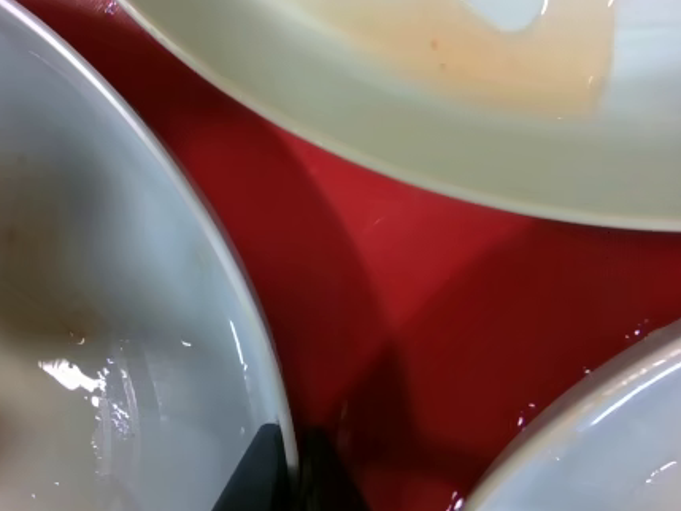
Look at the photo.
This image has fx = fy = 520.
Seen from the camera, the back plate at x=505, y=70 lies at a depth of 7.2 cm.
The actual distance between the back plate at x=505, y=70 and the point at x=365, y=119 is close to 2.0 cm.
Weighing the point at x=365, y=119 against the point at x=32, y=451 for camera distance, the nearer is the point at x=365, y=119.
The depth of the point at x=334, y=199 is 8.6 cm.
